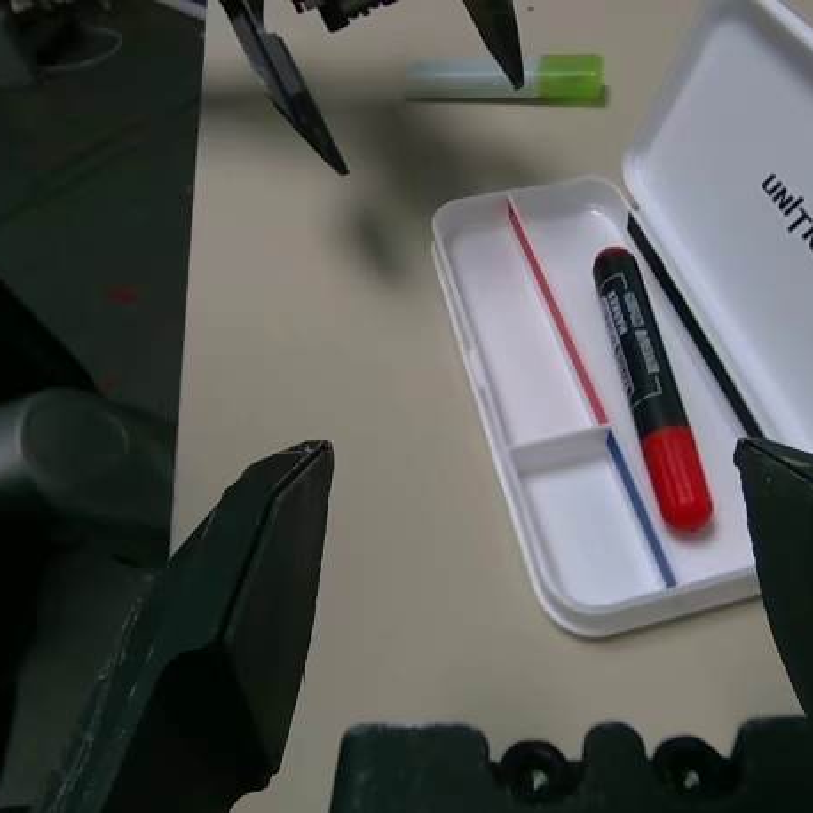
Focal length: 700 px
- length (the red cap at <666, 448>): 3.4 cm
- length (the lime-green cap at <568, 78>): 3.4 cm
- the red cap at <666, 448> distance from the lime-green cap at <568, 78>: 24.4 cm
